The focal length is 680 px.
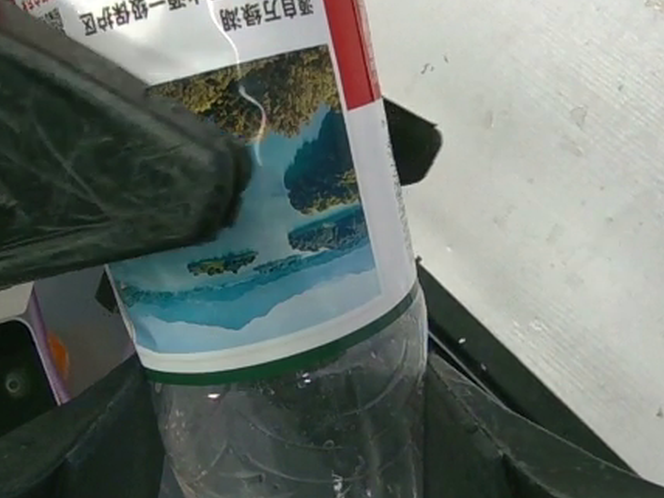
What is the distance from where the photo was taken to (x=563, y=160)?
1.485 feet

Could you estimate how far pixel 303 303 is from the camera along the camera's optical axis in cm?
10.8

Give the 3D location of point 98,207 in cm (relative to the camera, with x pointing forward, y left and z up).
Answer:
(8.6, 3.0, 0.5)

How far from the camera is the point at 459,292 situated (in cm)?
48.3

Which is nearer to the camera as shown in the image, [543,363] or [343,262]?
[343,262]

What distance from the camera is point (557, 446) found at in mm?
88

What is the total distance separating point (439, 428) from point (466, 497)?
0.059ft

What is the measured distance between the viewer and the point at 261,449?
11.7 cm

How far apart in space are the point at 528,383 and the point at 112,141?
42.3 cm

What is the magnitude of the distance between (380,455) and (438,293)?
373mm

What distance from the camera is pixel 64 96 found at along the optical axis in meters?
0.083

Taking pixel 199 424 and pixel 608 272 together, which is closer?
pixel 199 424

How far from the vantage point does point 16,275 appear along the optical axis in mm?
93

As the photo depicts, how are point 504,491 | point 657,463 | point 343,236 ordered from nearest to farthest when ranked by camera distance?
1. point 504,491
2. point 343,236
3. point 657,463

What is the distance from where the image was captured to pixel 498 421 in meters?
0.098

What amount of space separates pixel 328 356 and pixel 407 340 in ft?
0.059

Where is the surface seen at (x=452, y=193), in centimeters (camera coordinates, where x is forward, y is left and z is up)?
(48.8, -8.5, 3.9)

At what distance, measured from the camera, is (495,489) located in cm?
8.1

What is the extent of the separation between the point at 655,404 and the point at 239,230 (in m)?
0.402

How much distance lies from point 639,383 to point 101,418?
40.8cm

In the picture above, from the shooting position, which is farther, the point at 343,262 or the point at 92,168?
the point at 343,262

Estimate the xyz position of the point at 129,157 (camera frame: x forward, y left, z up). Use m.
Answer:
(0.082, 0.025, 0.011)

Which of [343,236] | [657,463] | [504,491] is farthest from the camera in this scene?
[657,463]
